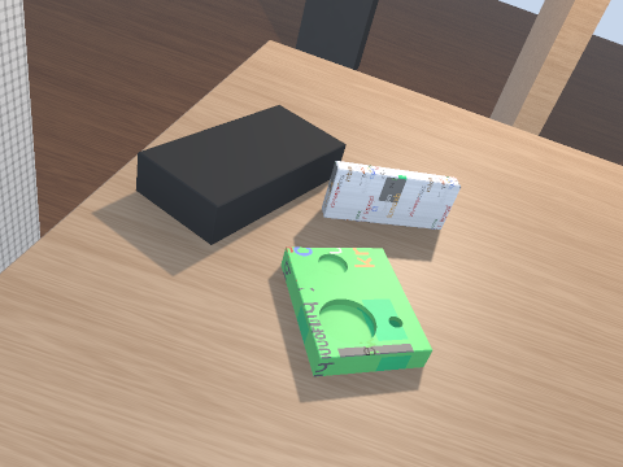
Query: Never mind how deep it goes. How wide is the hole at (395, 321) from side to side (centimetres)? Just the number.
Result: 0.9
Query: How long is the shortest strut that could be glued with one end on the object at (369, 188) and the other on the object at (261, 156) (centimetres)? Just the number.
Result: 1.9
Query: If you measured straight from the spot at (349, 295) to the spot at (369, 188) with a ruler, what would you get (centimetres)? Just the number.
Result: 10.0
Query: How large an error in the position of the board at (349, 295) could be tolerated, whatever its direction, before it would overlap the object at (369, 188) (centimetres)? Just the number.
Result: 4.7
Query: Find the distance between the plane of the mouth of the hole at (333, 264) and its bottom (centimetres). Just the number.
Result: 0.3
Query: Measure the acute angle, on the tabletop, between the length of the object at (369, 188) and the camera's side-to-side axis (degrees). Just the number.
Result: 7
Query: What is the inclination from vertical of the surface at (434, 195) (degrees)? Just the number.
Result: 0
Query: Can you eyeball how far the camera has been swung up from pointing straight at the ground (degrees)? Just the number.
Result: 53
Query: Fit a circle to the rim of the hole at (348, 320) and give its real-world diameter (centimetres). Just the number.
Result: 3.4
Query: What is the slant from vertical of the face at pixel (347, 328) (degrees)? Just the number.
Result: 90
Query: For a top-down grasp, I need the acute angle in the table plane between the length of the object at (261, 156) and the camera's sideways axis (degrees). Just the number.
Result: 53
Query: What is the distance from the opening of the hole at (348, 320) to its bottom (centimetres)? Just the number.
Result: 0.5
